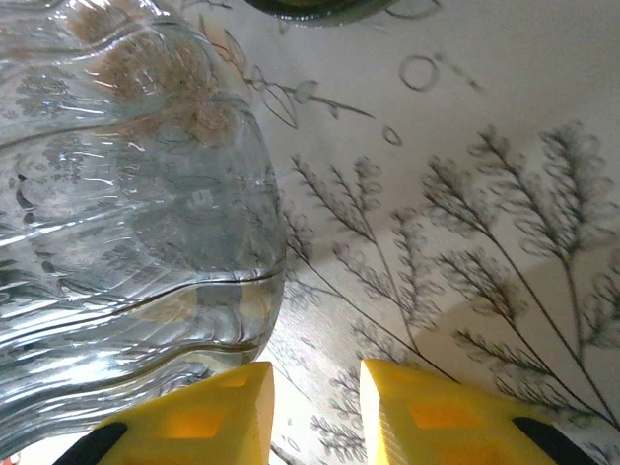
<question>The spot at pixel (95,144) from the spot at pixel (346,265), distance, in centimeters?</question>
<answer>approx. 7.8 cm</answer>
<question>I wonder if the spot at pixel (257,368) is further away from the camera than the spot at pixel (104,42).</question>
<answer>no</answer>
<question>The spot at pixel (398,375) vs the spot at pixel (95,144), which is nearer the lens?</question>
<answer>the spot at pixel (398,375)</answer>
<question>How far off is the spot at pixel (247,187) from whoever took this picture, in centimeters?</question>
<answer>approx. 9.5 cm</answer>
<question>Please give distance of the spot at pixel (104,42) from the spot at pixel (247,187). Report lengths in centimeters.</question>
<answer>approx. 5.9 cm</answer>
